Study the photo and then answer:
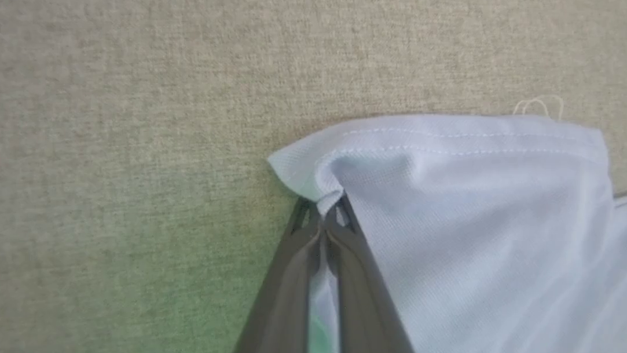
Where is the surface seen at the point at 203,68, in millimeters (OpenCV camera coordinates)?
(-35, -34, 88)

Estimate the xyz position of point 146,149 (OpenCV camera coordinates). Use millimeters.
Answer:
(-52, -9, 86)

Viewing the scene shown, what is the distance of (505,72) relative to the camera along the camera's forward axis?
0.109 metres

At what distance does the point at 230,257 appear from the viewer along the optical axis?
9.3cm

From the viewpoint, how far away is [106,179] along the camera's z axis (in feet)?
0.277

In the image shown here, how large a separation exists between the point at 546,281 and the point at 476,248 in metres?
0.045

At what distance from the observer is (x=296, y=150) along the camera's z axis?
0.094 m

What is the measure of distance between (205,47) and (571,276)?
18.3 cm

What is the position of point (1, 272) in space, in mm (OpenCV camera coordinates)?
(-95, 29, 80)

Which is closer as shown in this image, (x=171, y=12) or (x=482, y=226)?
(x=171, y=12)

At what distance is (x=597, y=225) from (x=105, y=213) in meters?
0.203

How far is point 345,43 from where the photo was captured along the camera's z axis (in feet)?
0.315

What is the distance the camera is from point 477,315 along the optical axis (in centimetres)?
11.4

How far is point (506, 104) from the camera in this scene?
4.34 inches

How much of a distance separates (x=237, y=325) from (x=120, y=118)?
76mm

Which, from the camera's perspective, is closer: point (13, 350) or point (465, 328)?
point (13, 350)

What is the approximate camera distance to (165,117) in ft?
0.284

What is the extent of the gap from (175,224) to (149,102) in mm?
39

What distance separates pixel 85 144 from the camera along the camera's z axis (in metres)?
0.083
